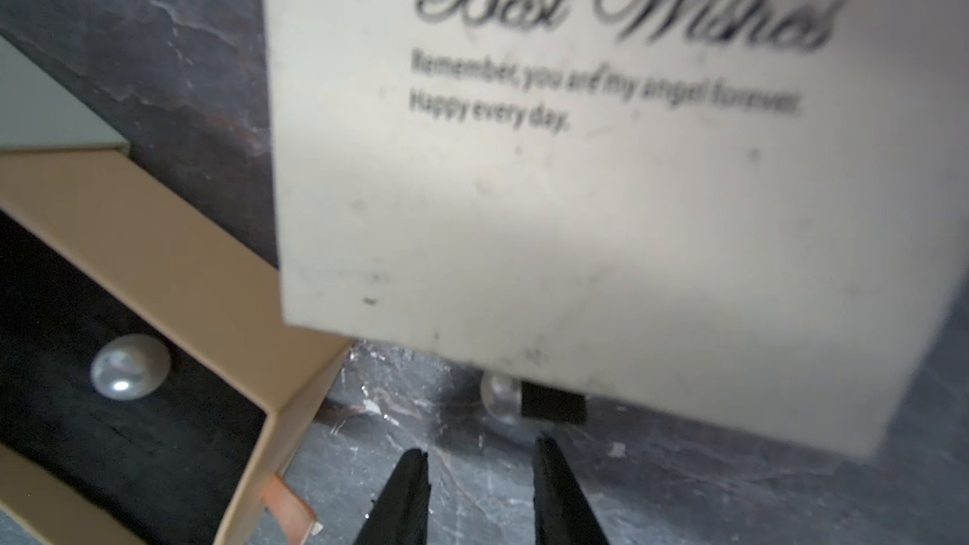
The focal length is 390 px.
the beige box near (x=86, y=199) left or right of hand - left
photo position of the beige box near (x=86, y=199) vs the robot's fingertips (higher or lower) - higher
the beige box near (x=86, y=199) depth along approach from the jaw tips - 1.5 centimeters
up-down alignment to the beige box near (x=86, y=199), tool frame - up 6.2 centimeters
